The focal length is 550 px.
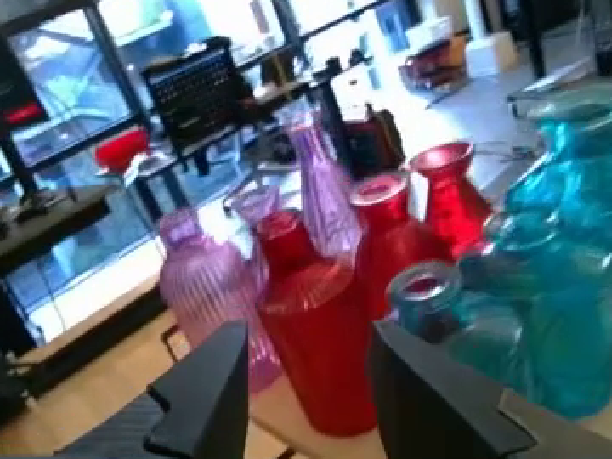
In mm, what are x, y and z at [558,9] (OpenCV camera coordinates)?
(1721, -1505, 3922)

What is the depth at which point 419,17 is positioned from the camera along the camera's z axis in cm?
531.5

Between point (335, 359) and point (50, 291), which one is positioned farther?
point (50, 291)

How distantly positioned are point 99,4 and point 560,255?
4162mm

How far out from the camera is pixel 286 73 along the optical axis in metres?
3.07

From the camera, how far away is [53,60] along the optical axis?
3.66 meters

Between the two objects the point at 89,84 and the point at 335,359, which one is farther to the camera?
the point at 89,84

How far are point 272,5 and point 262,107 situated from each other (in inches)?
82.57

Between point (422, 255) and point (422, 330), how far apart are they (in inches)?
3.99

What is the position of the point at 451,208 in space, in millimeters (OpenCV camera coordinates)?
(90, -13, 349)

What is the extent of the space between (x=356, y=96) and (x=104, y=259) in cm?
233.3

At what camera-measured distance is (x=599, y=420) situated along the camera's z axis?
0.26 metres

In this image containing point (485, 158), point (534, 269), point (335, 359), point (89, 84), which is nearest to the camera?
point (534, 269)

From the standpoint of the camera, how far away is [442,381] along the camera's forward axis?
0.258ft

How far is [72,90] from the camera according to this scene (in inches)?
146.75

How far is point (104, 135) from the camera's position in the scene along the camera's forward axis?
12.367 feet

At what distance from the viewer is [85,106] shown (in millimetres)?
3775

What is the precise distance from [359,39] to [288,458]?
4.91 m

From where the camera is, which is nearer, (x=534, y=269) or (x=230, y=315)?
(x=534, y=269)

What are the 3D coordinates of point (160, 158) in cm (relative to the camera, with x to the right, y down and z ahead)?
(-69.9, -33.8, 260.9)

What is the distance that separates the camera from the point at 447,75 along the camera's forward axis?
16.402 ft

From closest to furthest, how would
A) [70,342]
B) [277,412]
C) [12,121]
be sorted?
[277,412]
[70,342]
[12,121]

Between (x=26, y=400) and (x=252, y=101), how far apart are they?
213.9 centimetres
